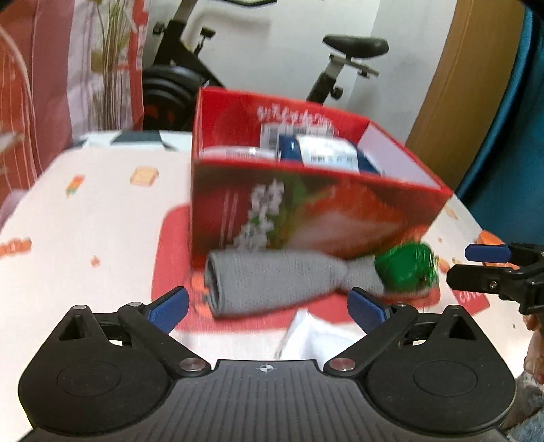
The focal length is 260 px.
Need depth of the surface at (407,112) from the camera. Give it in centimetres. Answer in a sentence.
Relative to the camera, the surface at (407,112) sits at a depth of 71.0 centimetres.

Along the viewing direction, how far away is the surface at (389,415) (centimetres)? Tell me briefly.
The surface at (389,415) is at a depth of 3.8 centimetres.

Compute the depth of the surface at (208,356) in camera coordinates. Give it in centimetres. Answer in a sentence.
The surface at (208,356) lies at roughly 19.1 centimetres from the camera.

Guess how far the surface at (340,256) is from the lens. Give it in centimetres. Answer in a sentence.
The surface at (340,256) has a depth from the camera of 28.5 centimetres.

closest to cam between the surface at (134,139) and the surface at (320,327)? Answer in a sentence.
Comparing the surface at (134,139) with the surface at (320,327), the nearer to the camera is the surface at (320,327).

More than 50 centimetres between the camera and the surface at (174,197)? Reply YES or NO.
NO.

